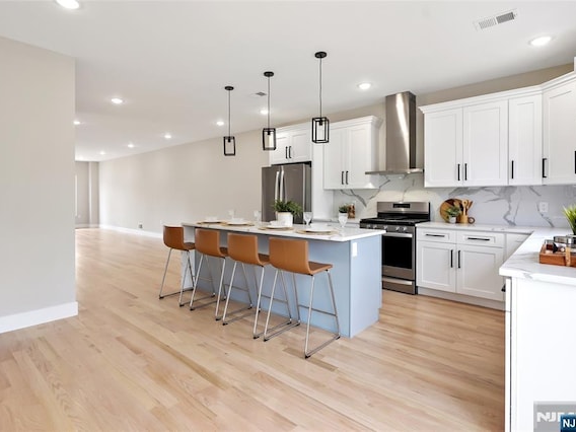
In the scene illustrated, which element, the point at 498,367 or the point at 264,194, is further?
the point at 264,194

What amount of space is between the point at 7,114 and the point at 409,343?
13.7ft

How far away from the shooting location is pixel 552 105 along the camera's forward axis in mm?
3471

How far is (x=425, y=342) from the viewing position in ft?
9.43

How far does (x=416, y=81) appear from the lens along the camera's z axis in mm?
4233

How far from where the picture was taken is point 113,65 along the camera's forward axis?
11.8ft

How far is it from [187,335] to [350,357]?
1.44 meters

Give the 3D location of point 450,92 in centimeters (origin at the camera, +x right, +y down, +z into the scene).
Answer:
(218, -166, 452)

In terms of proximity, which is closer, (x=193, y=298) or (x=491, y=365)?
(x=491, y=365)

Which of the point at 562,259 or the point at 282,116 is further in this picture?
the point at 282,116

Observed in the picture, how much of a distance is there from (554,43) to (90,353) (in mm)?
4983

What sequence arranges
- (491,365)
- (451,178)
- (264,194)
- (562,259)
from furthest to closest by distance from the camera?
(264,194) > (451,178) > (491,365) > (562,259)

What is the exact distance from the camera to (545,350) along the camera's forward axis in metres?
1.54

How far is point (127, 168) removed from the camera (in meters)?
11.1

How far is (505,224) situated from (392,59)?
7.96ft

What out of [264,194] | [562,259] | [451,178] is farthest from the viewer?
[264,194]

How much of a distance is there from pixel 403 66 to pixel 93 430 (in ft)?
13.7

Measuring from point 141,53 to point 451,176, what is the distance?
386 centimetres

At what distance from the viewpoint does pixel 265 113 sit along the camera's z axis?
5722 mm

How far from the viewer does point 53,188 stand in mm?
3233

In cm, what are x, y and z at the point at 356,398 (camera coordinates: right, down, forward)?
(42, 112, 205)

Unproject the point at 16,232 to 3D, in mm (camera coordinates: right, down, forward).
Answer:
(-2581, 160, 3011)

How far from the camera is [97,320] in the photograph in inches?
127
